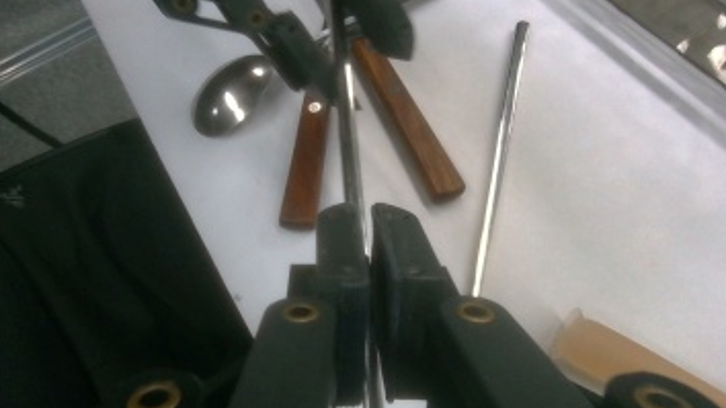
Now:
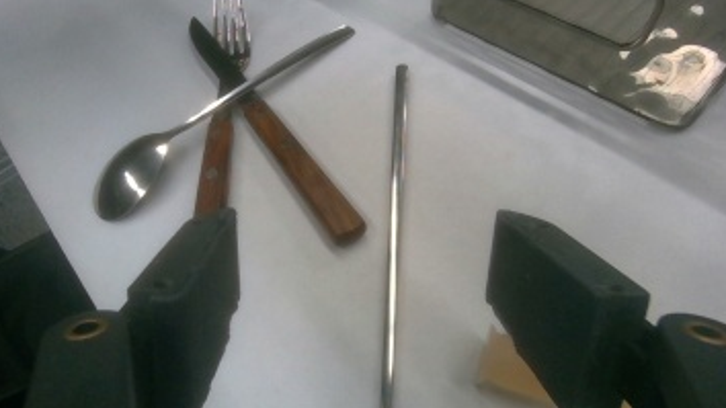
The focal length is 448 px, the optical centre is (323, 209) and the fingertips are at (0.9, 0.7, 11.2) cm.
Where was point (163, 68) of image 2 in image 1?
out of view
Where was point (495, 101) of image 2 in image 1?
[615, 79]
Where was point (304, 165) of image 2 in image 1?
[411, 116]
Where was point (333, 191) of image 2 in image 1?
[437, 148]
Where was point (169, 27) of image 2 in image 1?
out of view
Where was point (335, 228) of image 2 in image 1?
[436, 186]
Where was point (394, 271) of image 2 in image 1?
[485, 237]
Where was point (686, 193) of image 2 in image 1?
out of view
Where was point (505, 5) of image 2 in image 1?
out of view
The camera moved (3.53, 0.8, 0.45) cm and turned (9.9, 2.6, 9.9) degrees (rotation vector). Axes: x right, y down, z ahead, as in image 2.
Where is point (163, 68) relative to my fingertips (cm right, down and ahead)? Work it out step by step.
Same point in image 1: out of view, so can't triangulate
Depth by eye ≈ 28.3 cm
Right of the camera = (x - centre x) * depth / focal length = (163 - 323) * 28.3 / 448 = -10.1 cm
Down from the camera = (y - centre y) * depth / focal length = (68 - 209) * 28.3 / 448 = -8.9 cm
Offset = (right, down, depth) - fingertips = (-10.1, -8.9, 28.3) - (0.9, 0.7, 11.2) = (-11.0, -9.6, 17.1) cm
Would closing now pinch that exact spot? no
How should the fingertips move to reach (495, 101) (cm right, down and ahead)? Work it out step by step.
Same point in image 1: (615, 79)
Lens distortion: small
With the camera's turn undone = (615, 79) rotated by (-9.9, -2.6, -9.9) degrees = (557, 119)
Shift in x = 557 - 495 = 62 px
Pixels from centre = 557 - 323 = 234 px
Depth = (focal length * move right - pixels from centre * move ahead) / shift = (448 * 3.53 - 234 * 0.45) / 62 = (1581.44 - 105.3) / 62 = 1476.14 / 62 = 23.8 cm
Right of the camera = (x - centre x) * depth / focal length = (495 - 323) * 23.8 / 448 = 9.1 cm
Down from the camera = (y - centre y) * depth / focal length = (101 - 209) * 23.8 / 448 = -5.7 cm
Offset = (right, down, depth) - fingertips = (9.1, -5.7, 23.8) - (0.9, 0.7, 11.2) = (8.2, -6.4, 12.6) cm
Would closing now pinch that exact spot? no
